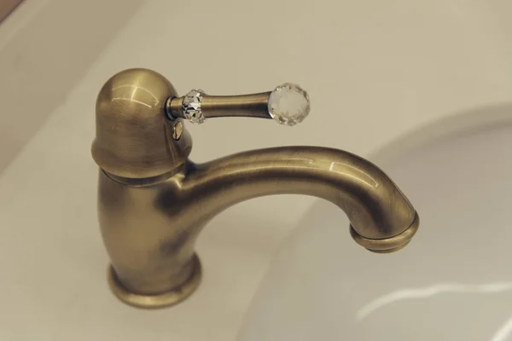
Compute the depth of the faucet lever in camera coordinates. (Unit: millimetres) The estimated depth of the faucet lever from the camera is 404 mm.
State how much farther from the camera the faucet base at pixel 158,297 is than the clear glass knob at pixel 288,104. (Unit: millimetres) The depth gap between the clear glass knob at pixel 288,104 and the farther faucet base at pixel 158,297 is 124 mm.
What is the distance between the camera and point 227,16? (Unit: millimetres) The camera depth at point 227,16 is 704 mm.
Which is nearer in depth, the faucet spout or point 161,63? Looking at the faucet spout and point 161,63, what sits nearer the lens is the faucet spout.
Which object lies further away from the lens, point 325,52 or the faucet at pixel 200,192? Of point 325,52 and the faucet at pixel 200,192, the one with the larger depth is point 325,52.
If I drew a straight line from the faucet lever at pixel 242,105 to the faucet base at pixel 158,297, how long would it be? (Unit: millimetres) The distance from the faucet lever at pixel 242,105 to the faucet base at pixel 158,297 is 177 mm.
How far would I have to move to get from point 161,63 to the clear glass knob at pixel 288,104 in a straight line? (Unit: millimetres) From point 161,63 to the clear glass knob at pixel 288,104 it is 281 mm.
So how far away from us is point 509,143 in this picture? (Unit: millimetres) In this image, the depth of point 509,143 is roughly 687 mm.
